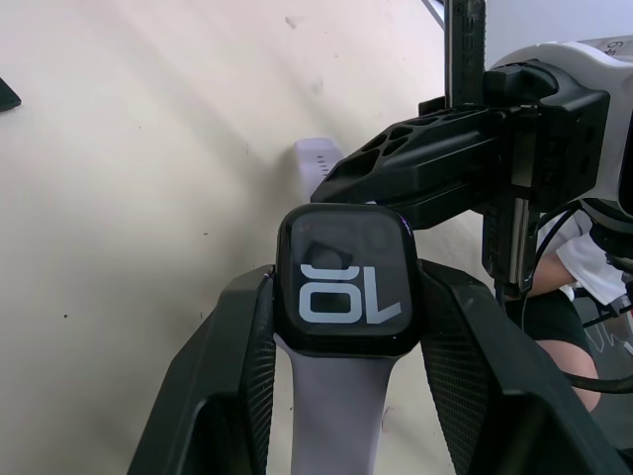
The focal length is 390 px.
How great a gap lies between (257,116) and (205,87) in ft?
0.092

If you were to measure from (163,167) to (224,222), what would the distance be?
0.099 ft

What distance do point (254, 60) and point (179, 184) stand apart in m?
0.100

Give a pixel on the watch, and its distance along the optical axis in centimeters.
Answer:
[345, 279], 8.9 centimeters

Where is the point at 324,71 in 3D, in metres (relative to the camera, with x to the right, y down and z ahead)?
(0.009, -0.109, 0.253)

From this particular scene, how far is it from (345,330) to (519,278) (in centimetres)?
9.9

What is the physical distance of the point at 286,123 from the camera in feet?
0.674

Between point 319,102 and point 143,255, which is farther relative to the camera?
point 319,102

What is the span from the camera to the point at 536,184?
12.3 centimetres

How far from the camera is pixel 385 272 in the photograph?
0.295 ft

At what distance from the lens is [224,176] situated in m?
0.163

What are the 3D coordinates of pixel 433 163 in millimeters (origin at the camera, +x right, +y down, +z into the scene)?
(35, -21, 109)

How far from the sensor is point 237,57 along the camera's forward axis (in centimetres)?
20.1

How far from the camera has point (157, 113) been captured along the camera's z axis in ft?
0.509

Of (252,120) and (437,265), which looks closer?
(437,265)

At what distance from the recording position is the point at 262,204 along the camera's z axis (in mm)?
170

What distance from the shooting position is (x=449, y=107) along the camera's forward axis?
13.2cm
